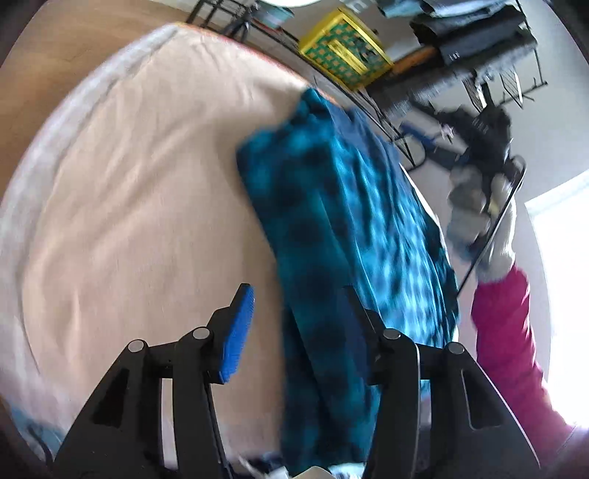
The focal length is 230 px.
| the teal-and-black plaid fleece garment at (350, 228) distance to camera | 0.220 metres. |
| point (355, 185) distance to camera | 0.338 metres. |
| the pale beige mat at (147, 184) distance to camera | 0.160 metres. |
| point (291, 108) distance to camera | 0.330 metres. |
